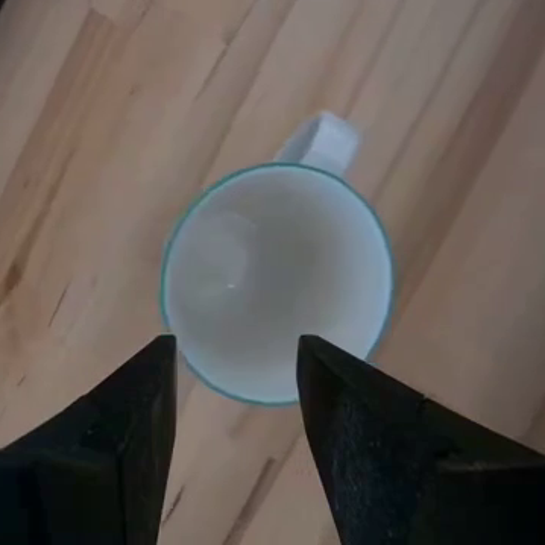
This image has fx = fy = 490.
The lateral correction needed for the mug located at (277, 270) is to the right.
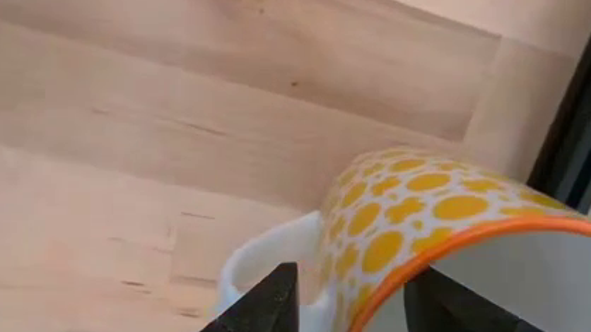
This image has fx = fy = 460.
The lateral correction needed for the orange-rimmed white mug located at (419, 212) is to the right.
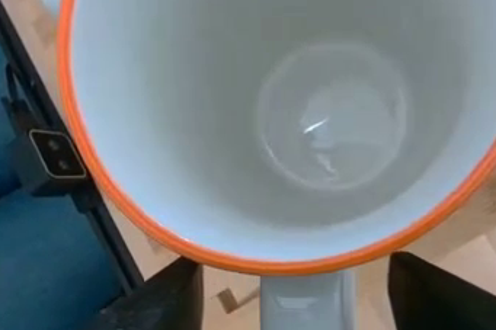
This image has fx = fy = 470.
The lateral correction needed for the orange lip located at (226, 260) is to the left.
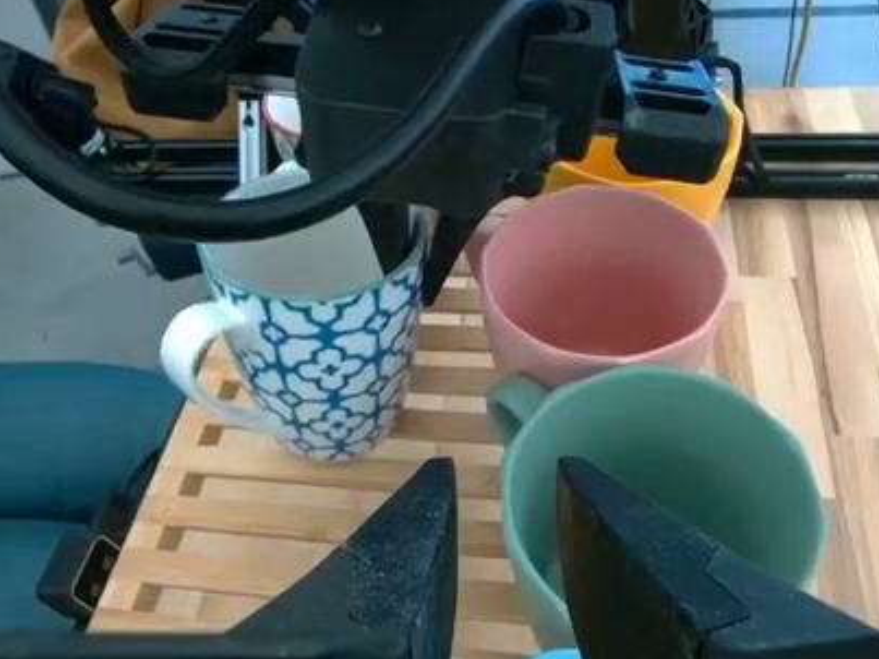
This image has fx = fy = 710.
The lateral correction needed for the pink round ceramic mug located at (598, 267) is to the right.
